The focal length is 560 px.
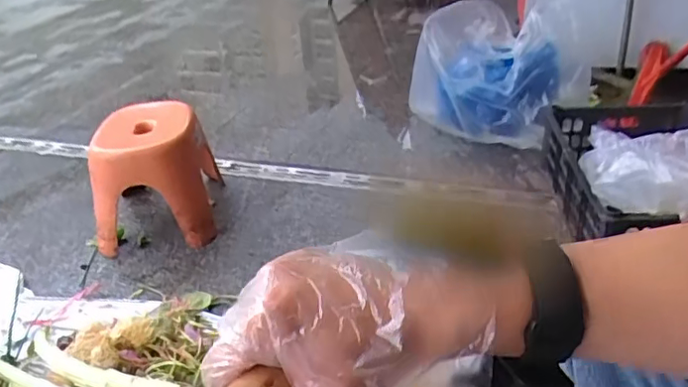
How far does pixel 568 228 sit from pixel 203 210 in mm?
776

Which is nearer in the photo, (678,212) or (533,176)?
(678,212)

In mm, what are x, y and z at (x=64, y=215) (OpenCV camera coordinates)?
(-672, 54, 1359)

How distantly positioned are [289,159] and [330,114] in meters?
0.285

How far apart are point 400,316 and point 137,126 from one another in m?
1.154

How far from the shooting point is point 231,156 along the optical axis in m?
1.599

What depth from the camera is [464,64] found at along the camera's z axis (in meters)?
1.476

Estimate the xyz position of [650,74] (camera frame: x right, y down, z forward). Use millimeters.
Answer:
(803, -310, 1477)

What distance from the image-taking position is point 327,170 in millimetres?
1508

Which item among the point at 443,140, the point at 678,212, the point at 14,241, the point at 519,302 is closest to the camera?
the point at 678,212

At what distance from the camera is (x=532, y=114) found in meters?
1.408

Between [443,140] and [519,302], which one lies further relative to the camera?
[443,140]

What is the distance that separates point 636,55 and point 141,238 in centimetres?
139.5

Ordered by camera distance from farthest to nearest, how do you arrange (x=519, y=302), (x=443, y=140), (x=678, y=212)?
(x=443, y=140)
(x=519, y=302)
(x=678, y=212)

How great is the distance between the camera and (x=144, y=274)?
3.798 ft

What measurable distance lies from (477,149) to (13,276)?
113.7cm

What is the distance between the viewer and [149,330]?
0.885 m

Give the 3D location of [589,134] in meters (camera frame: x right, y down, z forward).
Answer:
(0.580, -0.140, 1.334)

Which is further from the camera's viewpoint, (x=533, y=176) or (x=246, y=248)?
(x=533, y=176)

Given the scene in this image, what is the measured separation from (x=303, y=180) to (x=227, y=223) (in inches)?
9.34

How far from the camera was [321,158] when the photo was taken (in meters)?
1.598

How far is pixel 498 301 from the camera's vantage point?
1202mm

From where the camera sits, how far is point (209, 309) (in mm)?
1045
